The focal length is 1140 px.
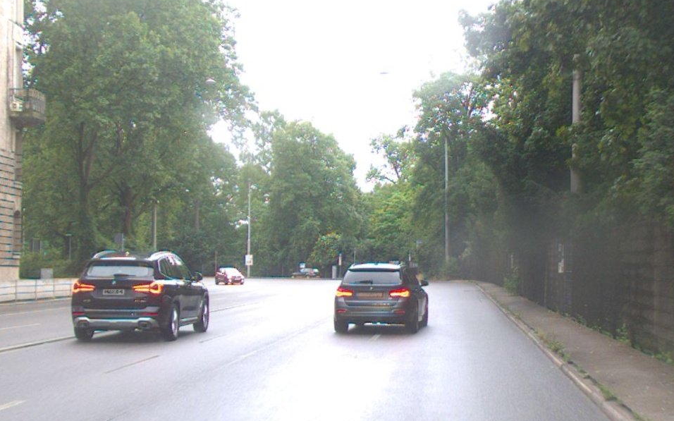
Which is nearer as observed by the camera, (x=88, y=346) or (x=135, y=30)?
(x=88, y=346)

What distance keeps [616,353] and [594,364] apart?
1.73 metres

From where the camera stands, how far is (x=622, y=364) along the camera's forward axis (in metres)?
14.8

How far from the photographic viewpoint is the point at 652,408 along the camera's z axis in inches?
413

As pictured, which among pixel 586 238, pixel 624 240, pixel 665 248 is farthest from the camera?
pixel 586 238

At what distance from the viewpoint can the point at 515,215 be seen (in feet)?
113

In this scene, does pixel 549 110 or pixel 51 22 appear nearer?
pixel 549 110

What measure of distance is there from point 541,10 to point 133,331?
9.03 metres

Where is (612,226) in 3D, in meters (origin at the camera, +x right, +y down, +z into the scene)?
(5.21, 0.27, 21.16)

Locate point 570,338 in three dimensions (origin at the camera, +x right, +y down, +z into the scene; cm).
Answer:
(414, 217, 1991)

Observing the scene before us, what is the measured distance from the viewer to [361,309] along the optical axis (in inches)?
921

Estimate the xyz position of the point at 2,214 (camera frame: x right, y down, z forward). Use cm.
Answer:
(-1440, 18, 5127)

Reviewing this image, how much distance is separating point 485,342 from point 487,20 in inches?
606

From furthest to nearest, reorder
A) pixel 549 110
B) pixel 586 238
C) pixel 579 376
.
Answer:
1. pixel 549 110
2. pixel 586 238
3. pixel 579 376

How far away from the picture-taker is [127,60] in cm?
6597

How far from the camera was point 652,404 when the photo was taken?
1078cm

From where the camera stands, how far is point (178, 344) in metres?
20.8

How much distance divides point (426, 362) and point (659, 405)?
6735 mm

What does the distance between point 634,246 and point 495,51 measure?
635 inches

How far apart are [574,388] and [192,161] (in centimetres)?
5696

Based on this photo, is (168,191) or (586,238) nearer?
(586,238)

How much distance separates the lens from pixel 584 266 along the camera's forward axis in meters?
24.9

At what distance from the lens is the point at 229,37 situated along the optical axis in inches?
3081
